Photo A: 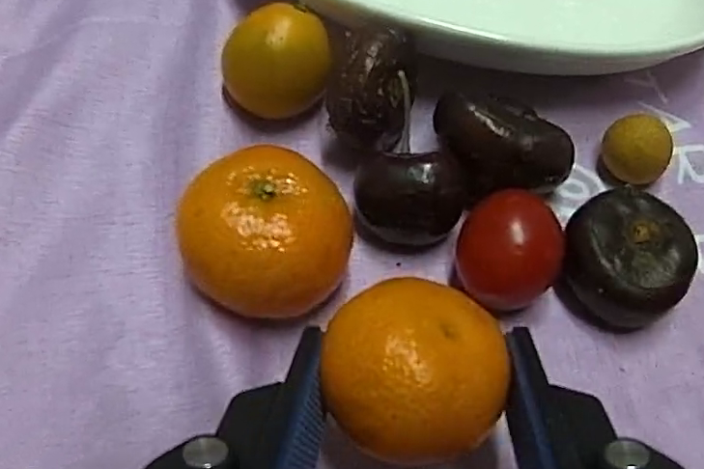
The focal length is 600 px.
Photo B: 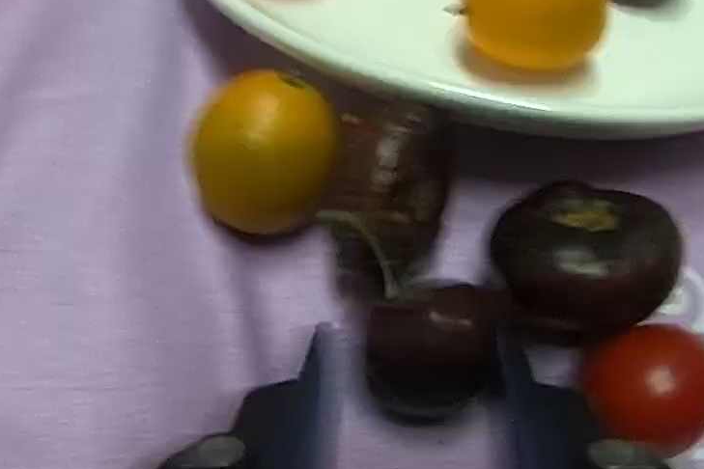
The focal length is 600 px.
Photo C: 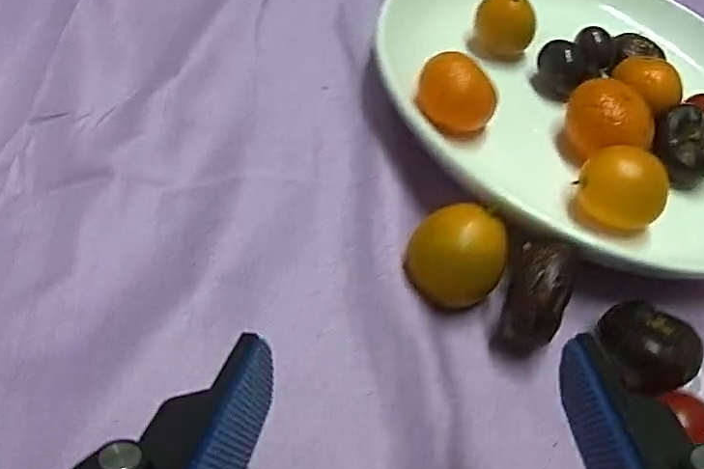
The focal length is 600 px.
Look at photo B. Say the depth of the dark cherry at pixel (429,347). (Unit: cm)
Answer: 10.9 cm
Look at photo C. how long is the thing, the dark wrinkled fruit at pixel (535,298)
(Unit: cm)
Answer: 4.0 cm
